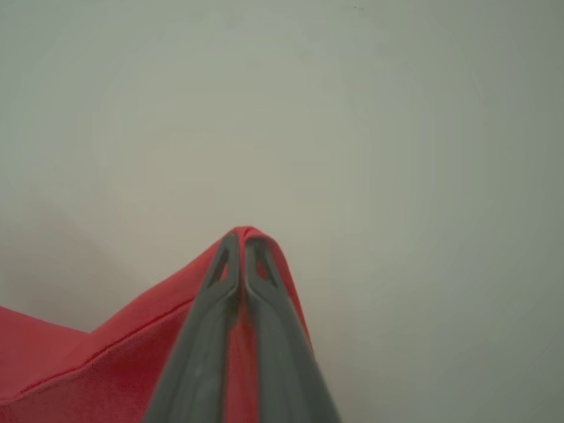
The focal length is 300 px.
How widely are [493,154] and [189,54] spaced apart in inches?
9.64

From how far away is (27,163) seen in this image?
11.37 inches

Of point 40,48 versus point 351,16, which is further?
point 40,48

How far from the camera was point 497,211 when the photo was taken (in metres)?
0.232

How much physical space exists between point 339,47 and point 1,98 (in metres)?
0.336

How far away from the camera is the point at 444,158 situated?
0.760 feet

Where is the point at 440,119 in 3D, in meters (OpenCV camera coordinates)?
(0.114, -0.066, 0.228)

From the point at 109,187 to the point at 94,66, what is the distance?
10.9 cm

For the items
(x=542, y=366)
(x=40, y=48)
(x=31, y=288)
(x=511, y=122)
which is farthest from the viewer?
(x=31, y=288)

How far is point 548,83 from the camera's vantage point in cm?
21.7

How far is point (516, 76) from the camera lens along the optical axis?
0.712 ft

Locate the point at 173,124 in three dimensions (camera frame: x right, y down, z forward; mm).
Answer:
(-95, -76, 258)

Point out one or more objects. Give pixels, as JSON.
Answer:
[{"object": "garment", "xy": [19, 357]}]

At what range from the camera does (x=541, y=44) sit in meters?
0.211

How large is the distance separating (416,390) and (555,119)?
0.788 ft

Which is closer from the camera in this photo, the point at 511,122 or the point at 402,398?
the point at 511,122

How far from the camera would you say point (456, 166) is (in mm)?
231

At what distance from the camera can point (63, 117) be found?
0.898 feet
